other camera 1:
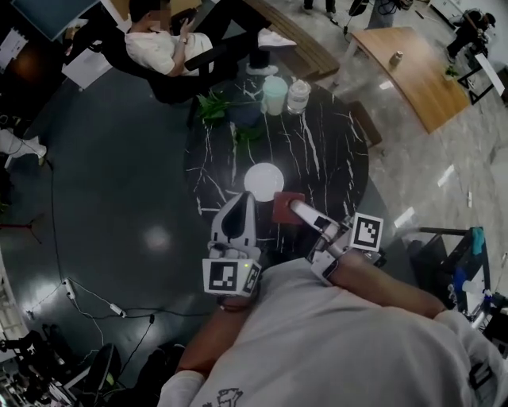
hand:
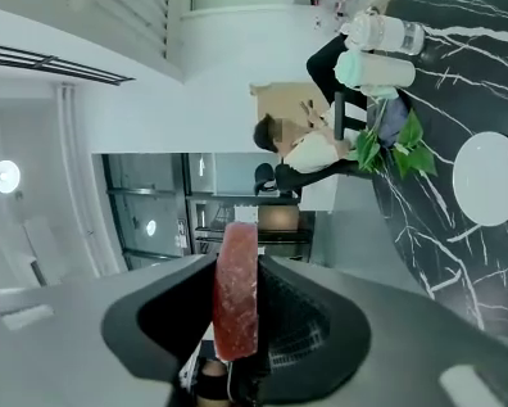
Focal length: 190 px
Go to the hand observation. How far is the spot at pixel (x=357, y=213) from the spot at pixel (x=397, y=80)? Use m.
approx. 1.99 meters
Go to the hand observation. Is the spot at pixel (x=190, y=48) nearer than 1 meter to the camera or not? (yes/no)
no
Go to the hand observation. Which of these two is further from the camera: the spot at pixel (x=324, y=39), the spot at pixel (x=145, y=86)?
the spot at pixel (x=145, y=86)
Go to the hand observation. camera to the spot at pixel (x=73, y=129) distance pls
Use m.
approx. 2.80 meters
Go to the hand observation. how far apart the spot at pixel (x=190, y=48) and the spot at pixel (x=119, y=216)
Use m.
approx. 4.08 meters
